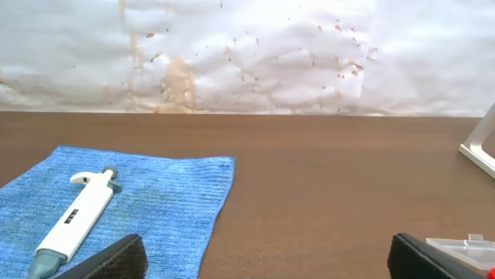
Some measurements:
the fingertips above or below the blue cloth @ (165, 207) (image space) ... below
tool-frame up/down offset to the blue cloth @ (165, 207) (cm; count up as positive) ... -14
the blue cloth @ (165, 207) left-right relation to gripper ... left
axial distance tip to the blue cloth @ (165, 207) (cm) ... 20
